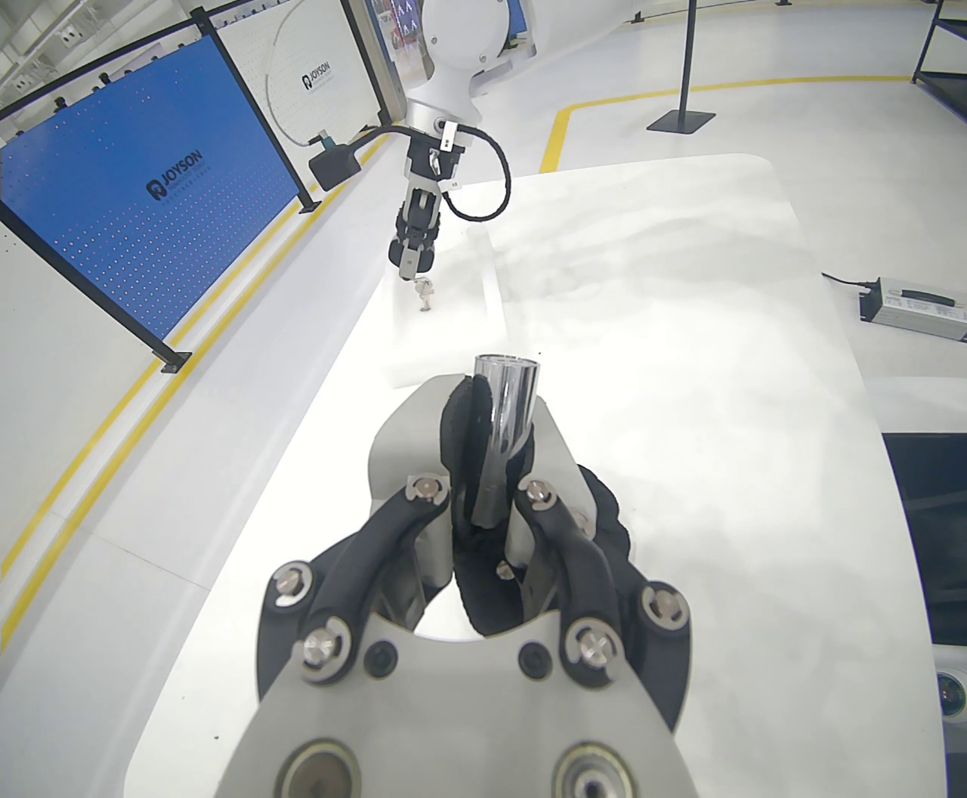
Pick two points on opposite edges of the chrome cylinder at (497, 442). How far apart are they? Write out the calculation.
True size ≈ 5.3 cm
Edge pixels: (488, 528), (508, 355)
Apparent size = √((508 − 488)² + (528 − 355)²) = 174 px
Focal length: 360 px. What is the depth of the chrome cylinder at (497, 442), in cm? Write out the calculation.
Distance from the camera = focal length × true size / apparent size = 360 × 5.3 / 174 = 11.0 cm
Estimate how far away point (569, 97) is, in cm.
261.3
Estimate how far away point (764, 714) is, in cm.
21.0
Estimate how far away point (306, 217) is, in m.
2.568
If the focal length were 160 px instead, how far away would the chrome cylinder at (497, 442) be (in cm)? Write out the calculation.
Distance from the camera = focal length × true size / apparent size = 160 × 5.3 / 174 = 4.9 cm
